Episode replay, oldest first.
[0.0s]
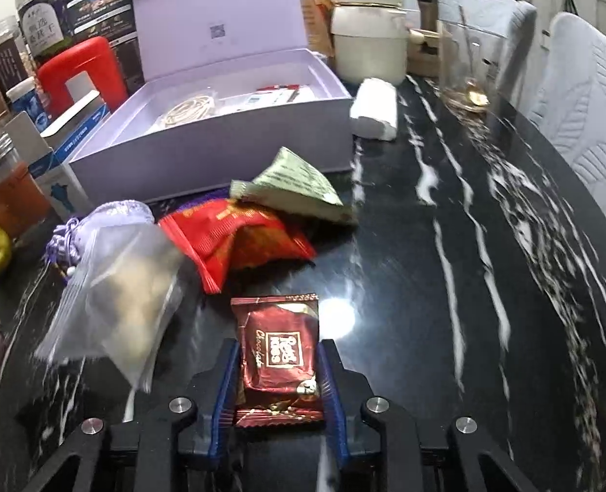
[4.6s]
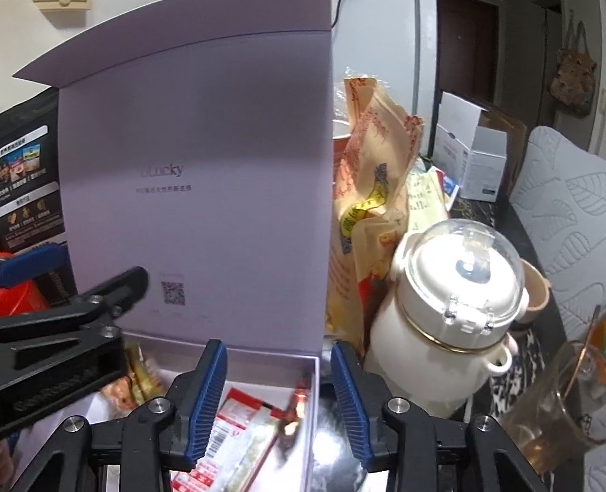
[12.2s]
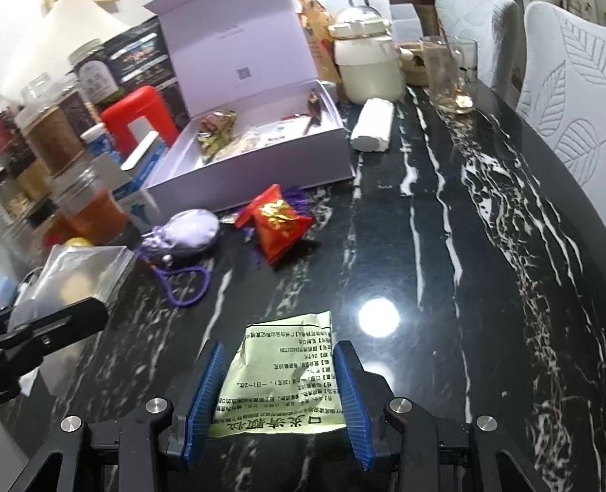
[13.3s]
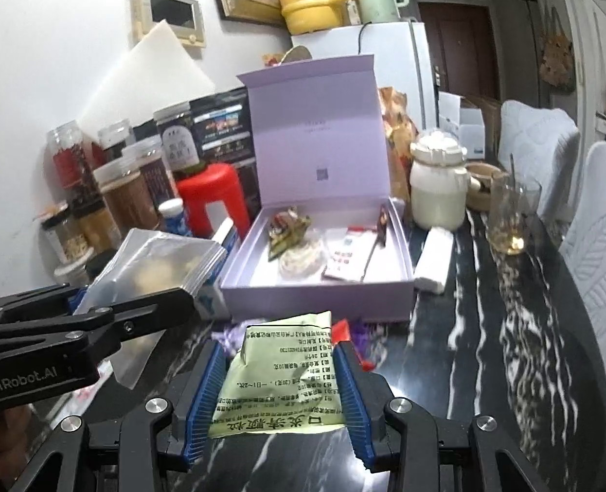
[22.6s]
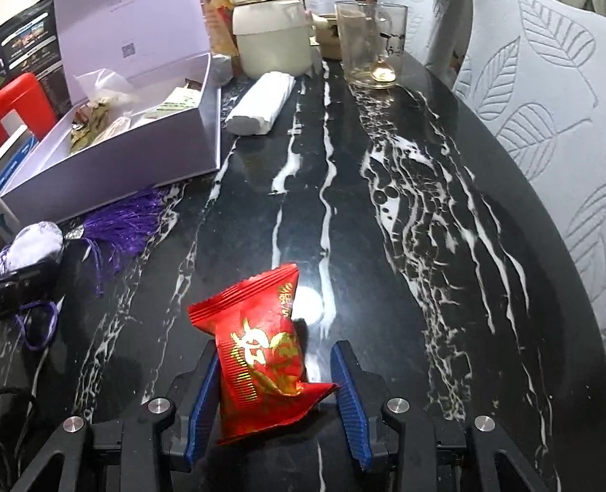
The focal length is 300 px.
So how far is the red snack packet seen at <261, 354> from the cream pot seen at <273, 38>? approximately 356 mm
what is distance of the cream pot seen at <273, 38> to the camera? approximately 300 mm
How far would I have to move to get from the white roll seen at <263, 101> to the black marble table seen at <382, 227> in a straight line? approximately 182 mm
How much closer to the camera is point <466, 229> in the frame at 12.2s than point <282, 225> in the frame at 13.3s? 253 mm
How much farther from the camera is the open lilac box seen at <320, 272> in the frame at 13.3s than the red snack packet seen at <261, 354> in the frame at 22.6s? 327 mm
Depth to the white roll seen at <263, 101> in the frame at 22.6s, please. approximately 270 mm
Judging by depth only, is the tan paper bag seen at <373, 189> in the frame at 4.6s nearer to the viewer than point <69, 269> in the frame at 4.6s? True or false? true
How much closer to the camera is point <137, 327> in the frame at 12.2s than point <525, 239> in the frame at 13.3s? 136 mm
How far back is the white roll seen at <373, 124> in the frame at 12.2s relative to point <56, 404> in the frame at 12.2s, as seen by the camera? approximately 156 mm
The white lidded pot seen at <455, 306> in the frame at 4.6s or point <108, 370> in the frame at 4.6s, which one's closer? point <108, 370> in the frame at 4.6s
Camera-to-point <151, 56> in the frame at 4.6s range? approximately 157 mm
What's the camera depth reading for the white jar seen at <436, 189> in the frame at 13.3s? approximately 421 mm
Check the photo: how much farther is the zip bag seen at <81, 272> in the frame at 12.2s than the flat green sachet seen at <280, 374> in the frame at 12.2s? approximately 41 mm
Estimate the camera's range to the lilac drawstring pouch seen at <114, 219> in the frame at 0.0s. approximately 163 mm
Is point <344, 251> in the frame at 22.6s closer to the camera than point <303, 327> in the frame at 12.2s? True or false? false
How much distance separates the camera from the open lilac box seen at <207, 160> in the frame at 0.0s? approximately 202 mm
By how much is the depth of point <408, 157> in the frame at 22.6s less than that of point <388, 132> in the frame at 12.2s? 113 mm
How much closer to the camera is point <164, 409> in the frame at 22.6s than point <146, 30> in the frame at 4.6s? 62 mm
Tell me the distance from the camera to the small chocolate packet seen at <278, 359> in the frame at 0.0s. approximately 112 mm
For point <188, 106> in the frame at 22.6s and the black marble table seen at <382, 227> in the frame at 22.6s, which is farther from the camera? point <188, 106> in the frame at 22.6s
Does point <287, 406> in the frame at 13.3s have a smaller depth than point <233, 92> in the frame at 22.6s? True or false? true
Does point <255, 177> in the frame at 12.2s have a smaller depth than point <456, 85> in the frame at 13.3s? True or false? true
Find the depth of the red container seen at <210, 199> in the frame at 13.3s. approximately 416 mm
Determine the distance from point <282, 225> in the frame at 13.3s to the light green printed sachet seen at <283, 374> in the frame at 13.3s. approximately 384 mm
